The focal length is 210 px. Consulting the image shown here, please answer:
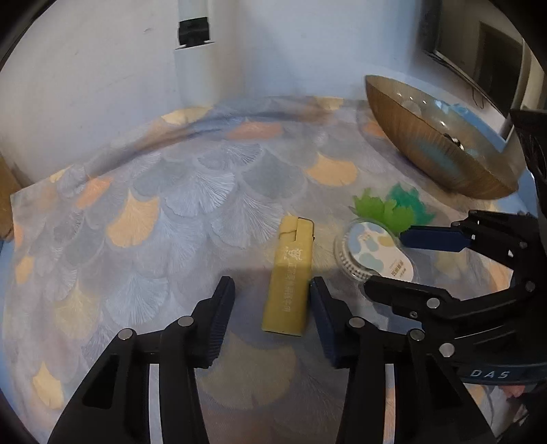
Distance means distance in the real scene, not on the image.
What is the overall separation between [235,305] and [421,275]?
0.458ft

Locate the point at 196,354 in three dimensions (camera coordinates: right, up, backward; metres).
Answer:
(-0.027, -0.046, -0.062)

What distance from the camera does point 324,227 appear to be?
0.154 metres

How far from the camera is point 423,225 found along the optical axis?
129mm

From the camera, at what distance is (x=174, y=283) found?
0.123 meters

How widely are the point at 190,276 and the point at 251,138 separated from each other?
13.7cm

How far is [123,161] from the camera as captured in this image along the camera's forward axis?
0.171 meters

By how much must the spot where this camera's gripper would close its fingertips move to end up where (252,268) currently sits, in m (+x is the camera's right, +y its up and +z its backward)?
(-0.012, 0.009, -0.002)

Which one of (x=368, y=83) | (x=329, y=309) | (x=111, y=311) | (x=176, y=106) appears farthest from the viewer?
(x=176, y=106)

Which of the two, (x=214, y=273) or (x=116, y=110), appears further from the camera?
(x=116, y=110)

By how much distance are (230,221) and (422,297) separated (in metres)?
0.130

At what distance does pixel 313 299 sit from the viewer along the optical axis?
10.9 centimetres

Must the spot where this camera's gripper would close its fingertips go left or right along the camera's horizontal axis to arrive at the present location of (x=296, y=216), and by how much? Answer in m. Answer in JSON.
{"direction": "right", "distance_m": 0.019}

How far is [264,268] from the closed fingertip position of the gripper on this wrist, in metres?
0.010

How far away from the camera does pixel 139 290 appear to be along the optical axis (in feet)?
0.387

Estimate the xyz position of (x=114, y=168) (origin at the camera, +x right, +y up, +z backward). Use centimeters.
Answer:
(-16.6, 6.2, -17.1)

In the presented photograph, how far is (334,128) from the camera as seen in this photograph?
0.236m

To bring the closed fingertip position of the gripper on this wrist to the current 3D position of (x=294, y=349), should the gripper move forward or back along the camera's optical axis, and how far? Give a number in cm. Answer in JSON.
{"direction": "back", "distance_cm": 2.6}

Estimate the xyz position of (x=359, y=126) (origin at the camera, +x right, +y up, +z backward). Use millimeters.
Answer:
(122, 140, -248)

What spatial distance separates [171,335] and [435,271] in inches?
7.30

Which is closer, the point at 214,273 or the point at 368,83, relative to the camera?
the point at 214,273

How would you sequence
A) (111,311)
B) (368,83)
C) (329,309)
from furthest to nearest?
1. (368,83)
2. (111,311)
3. (329,309)

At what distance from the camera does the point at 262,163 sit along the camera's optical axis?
6.74 inches

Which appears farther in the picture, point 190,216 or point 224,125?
point 224,125

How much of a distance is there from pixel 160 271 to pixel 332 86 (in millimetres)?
370

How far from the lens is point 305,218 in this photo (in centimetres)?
15.5

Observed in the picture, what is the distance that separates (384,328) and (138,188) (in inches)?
8.60
